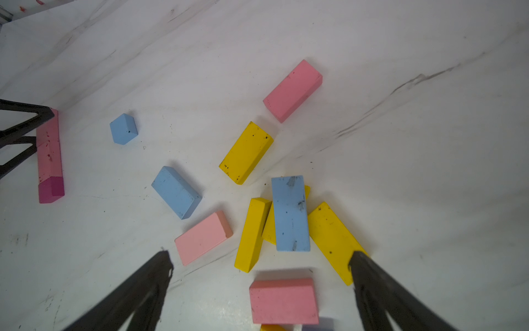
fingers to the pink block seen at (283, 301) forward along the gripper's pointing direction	0.035 metres
